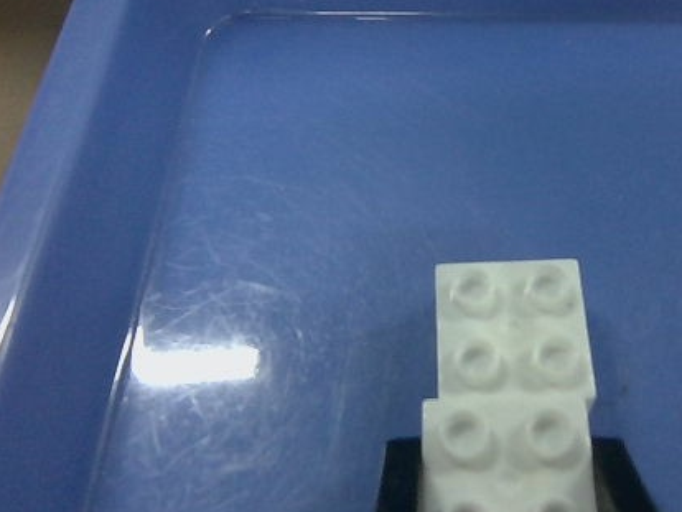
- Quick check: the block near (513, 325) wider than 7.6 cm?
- no
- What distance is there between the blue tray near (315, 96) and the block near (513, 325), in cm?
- 10.0 cm
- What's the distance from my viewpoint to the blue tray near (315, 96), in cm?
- 22.4 cm
